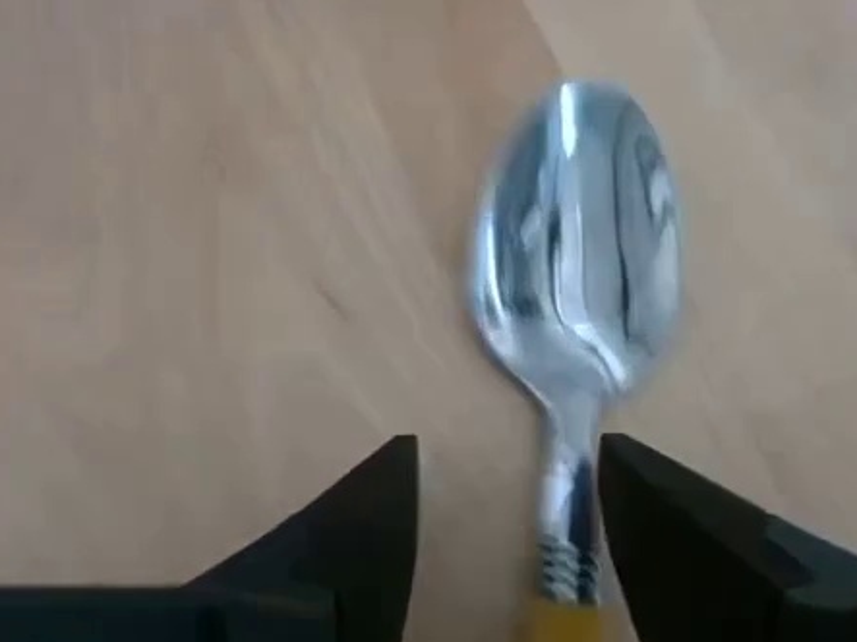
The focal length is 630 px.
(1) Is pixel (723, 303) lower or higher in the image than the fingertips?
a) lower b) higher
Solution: b
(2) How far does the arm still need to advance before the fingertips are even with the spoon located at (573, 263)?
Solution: 0.5 in
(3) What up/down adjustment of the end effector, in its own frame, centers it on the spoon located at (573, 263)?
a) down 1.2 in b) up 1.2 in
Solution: b
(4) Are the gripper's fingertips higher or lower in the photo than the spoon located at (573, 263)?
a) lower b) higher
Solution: a
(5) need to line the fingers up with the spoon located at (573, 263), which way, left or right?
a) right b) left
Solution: a
